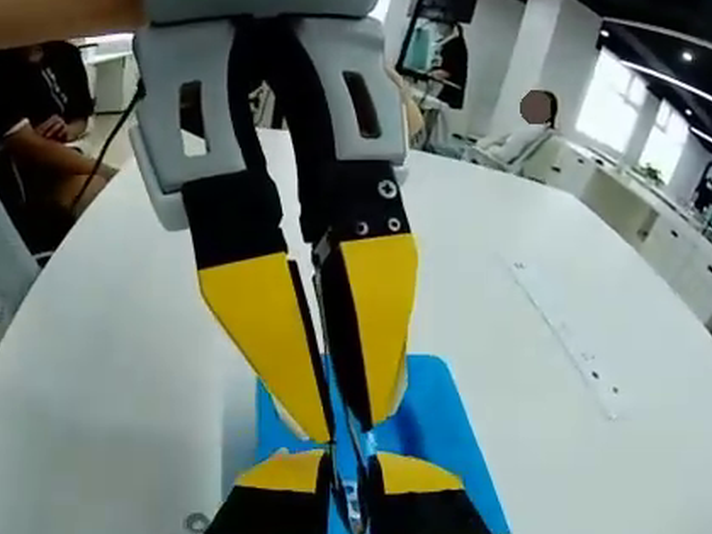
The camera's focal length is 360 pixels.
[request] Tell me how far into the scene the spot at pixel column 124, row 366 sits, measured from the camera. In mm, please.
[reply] Depth: 222 millimeters.
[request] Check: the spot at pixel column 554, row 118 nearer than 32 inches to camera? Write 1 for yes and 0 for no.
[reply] 0
